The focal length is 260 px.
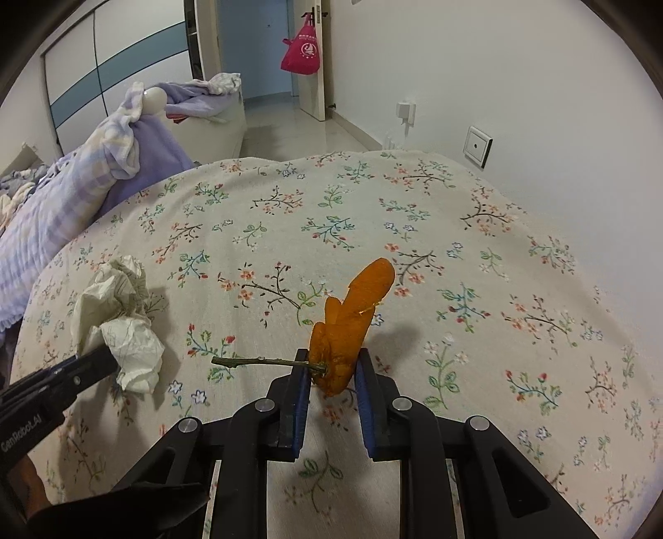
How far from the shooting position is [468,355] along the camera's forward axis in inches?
5.58

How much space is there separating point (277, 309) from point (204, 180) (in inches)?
8.43

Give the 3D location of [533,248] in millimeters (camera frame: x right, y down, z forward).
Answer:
(187, -40, 182)

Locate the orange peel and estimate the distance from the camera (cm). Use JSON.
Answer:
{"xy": [352, 324], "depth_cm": 11.1}

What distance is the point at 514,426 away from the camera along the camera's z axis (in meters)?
0.109

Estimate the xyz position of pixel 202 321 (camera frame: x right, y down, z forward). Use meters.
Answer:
(-0.090, 0.021, 0.159)

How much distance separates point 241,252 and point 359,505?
0.645 ft

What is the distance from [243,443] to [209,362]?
96mm

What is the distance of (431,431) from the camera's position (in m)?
0.064

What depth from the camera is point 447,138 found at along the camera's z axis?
59.5 cm

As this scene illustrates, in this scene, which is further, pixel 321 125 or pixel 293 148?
pixel 321 125

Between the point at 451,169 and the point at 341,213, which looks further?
the point at 451,169

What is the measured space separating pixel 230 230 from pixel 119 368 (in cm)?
15.6

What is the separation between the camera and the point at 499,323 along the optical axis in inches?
6.06

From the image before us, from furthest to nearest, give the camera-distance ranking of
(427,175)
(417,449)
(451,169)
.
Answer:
(451,169)
(427,175)
(417,449)

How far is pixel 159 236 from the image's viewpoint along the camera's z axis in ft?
0.716

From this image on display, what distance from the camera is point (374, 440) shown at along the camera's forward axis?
6.6 cm

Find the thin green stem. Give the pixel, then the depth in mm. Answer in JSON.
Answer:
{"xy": [257, 362], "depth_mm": 126}

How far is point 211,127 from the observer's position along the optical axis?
564 millimetres
